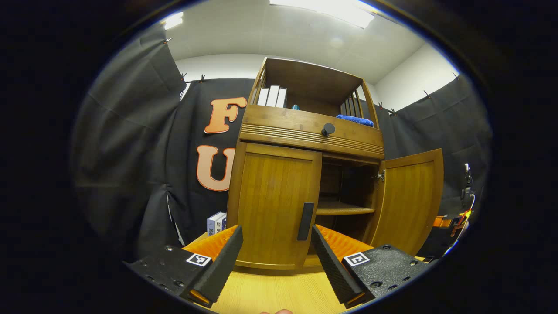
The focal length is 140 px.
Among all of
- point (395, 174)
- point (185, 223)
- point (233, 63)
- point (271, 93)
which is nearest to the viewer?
point (395, 174)

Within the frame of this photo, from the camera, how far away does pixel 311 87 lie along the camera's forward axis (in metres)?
0.745

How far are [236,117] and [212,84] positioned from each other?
459 mm

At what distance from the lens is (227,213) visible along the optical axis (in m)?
0.377

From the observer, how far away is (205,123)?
804mm

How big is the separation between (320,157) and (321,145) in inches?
1.73

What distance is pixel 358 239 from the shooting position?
45.2 centimetres

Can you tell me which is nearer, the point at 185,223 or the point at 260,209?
the point at 260,209

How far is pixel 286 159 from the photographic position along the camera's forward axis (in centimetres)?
42.2

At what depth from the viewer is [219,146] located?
0.785 metres

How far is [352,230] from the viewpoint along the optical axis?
0.524 m

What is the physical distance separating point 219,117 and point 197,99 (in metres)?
0.308

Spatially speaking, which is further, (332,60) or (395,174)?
(332,60)

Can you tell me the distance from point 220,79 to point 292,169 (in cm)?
105.4

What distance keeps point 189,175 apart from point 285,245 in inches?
29.11

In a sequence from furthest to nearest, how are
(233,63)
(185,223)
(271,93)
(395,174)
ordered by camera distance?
1. (233,63)
2. (185,223)
3. (271,93)
4. (395,174)

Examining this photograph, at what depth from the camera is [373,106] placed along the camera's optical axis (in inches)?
19.76

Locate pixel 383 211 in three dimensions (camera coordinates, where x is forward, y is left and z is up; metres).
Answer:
(0.365, -0.385, -0.216)

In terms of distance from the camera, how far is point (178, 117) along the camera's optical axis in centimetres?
75.6

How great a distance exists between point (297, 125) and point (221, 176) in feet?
1.849

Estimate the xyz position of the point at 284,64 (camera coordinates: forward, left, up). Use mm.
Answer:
(603, -39, 596)

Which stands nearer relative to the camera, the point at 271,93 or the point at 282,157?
the point at 282,157

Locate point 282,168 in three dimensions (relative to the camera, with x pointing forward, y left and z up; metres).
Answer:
(0.415, -0.016, -0.031)
